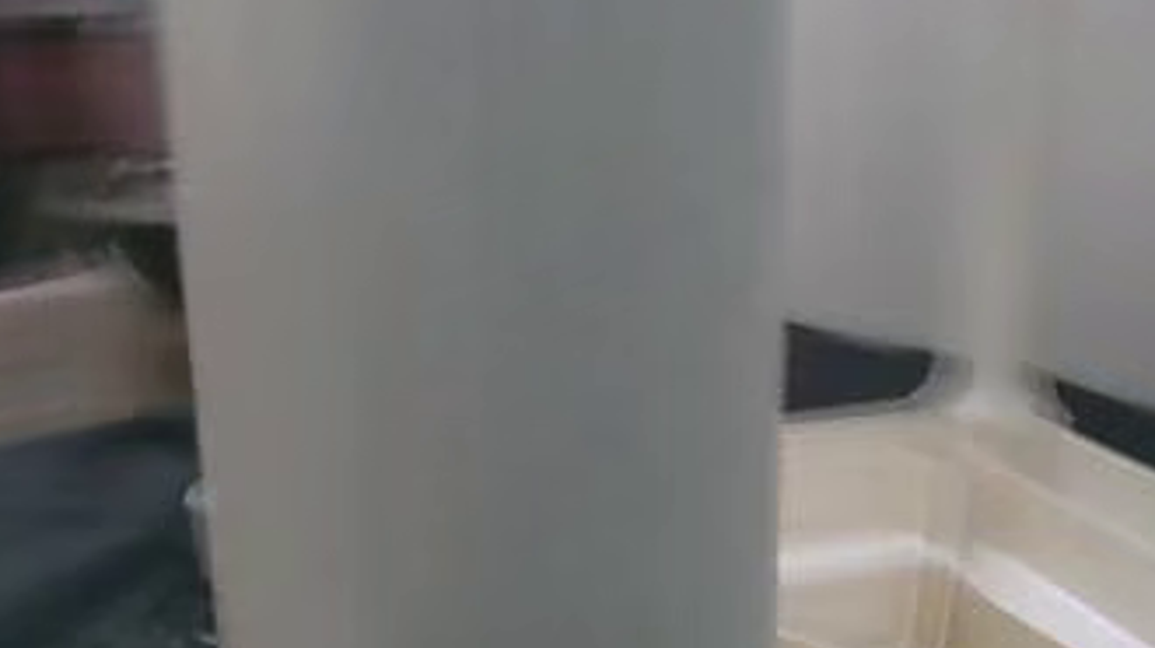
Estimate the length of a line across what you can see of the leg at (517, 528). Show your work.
Physical size ≈ 3.1 cm
Endpoints: (215, 528), (775, 528)
Apparent size = 775 − 215 = 560 px
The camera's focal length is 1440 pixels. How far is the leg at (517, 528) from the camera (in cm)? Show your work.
Depth = focal length × physical size / apparent size = 1440 × 3.1 / 560 = 8.0 cm
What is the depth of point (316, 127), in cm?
6.9
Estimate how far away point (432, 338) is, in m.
0.071
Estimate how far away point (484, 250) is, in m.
0.070
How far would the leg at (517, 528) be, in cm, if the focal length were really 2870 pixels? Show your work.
Depth = focal length × physical size / apparent size = 2870 × 3.1 / 560 = 15.9 cm
